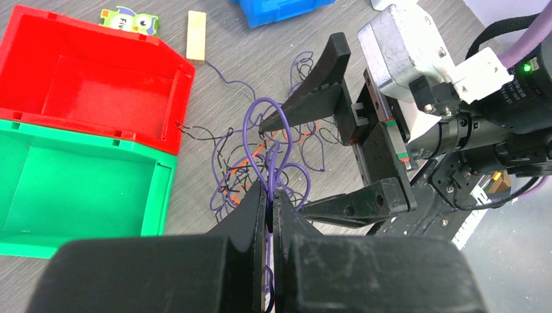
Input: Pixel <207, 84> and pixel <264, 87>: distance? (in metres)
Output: about 0.083 metres
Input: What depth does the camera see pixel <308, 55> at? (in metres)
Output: about 0.450 metres
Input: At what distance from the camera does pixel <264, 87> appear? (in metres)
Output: about 0.422 metres
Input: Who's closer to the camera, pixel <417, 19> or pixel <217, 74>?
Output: pixel <417, 19>
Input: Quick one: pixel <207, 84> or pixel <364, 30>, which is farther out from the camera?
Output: pixel <207, 84>
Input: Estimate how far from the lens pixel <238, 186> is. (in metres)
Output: about 0.386 metres
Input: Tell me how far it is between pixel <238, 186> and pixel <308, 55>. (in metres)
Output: about 0.237 metres
